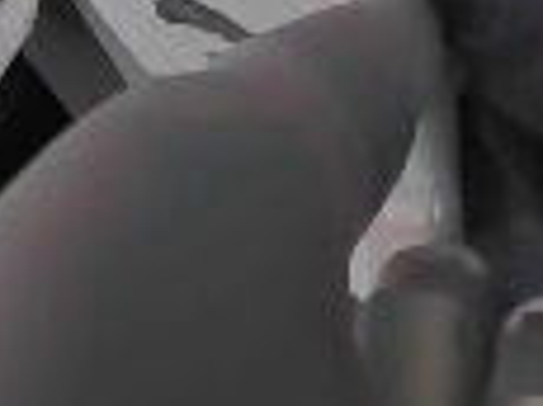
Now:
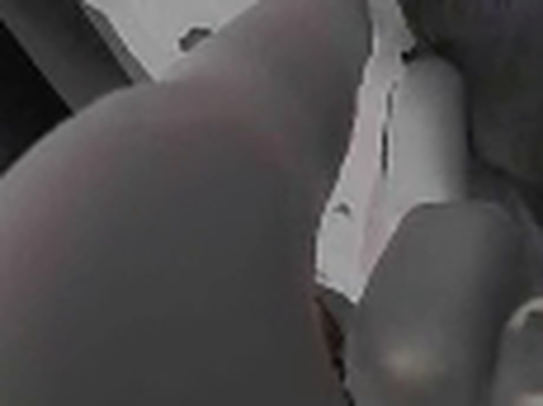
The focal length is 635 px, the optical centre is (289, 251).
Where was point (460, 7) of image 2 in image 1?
out of view
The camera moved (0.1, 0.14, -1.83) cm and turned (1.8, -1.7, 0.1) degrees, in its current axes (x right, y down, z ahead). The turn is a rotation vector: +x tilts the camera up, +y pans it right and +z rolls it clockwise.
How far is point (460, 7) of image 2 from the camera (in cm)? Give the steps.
Match in image 1: out of view, so can't triangulate
Depth by eye ≈ 11.7 cm
